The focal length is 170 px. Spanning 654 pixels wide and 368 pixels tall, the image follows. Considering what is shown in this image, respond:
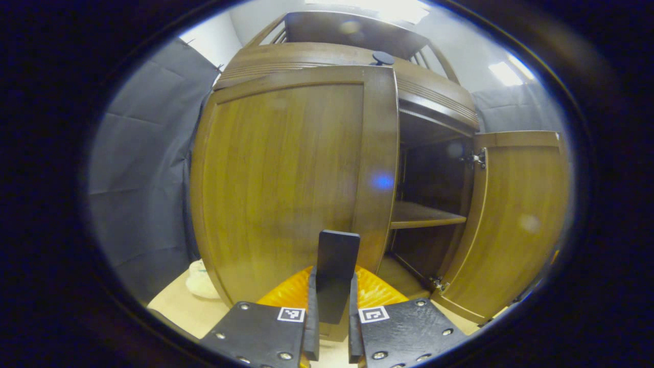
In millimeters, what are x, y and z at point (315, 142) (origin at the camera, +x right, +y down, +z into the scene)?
(-9, -43, 135)

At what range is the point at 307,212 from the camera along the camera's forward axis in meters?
0.14

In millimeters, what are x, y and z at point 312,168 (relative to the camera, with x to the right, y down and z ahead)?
(-12, -17, 137)

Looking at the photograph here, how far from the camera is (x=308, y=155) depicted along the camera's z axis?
0.448 ft

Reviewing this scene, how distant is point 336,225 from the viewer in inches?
5.39

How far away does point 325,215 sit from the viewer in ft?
0.45

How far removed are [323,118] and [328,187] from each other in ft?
0.23

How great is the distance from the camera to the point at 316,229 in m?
0.14

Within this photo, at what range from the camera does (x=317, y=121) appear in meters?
0.13

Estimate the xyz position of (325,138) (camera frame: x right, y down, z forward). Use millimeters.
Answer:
(0, -47, 135)

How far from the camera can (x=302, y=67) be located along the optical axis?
0.13 m

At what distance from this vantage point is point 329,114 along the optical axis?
13.3cm

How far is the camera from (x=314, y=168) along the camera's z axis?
13.7cm
